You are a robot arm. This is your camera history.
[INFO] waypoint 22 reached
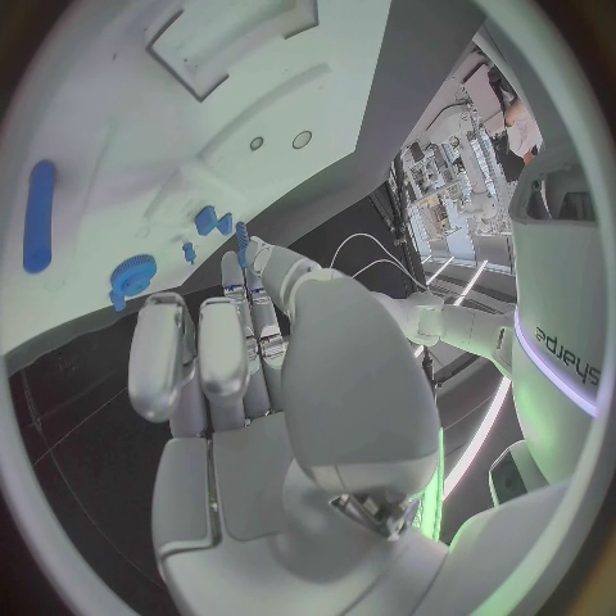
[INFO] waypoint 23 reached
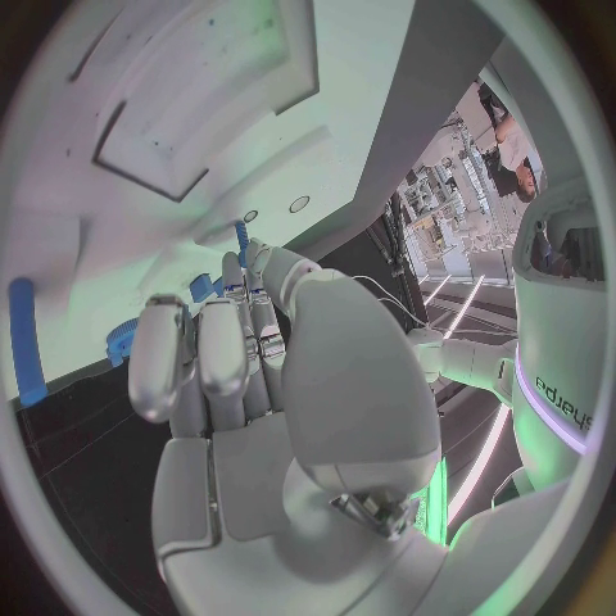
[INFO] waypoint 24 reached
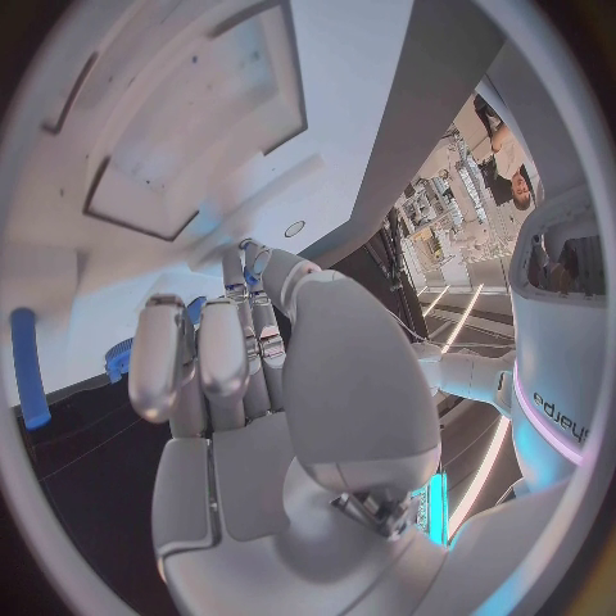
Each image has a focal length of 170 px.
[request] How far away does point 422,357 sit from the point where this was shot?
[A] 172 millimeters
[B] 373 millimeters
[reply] [B] 373 millimeters
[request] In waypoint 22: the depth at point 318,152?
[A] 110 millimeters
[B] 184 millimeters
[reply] [B] 184 millimeters
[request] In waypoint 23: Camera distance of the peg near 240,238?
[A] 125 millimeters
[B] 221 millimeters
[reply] [A] 125 millimeters
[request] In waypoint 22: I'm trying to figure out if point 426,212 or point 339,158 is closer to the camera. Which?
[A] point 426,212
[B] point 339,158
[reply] [B] point 339,158
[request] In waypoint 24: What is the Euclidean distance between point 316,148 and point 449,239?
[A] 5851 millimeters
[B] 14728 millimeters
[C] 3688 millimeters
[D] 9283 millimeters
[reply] [C] 3688 millimeters
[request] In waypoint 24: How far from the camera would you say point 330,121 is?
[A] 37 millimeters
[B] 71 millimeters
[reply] [B] 71 millimeters
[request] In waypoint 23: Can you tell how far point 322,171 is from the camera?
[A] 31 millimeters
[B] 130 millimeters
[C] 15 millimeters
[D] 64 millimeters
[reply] [B] 130 millimeters
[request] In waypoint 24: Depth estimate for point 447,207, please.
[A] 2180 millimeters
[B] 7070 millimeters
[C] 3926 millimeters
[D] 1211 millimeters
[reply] [A] 2180 millimeters
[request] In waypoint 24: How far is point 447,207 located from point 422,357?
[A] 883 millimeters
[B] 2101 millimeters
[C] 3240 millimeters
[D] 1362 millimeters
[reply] [C] 3240 millimeters
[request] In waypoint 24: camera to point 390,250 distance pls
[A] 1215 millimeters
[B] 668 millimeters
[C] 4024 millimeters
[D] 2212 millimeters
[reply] [B] 668 millimeters
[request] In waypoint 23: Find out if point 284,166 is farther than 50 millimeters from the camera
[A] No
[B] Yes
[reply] [B] Yes
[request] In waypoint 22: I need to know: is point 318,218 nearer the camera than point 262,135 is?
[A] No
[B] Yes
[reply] [A] No
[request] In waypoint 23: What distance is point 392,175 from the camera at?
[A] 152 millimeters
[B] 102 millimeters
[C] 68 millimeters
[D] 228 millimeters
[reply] [D] 228 millimeters
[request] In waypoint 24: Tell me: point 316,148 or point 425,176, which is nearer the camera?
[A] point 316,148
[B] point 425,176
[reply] [A] point 316,148
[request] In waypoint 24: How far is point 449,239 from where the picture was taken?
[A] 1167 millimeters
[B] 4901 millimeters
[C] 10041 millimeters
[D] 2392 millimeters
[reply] [D] 2392 millimeters
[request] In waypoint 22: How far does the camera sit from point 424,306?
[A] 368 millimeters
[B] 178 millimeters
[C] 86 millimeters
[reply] [A] 368 millimeters
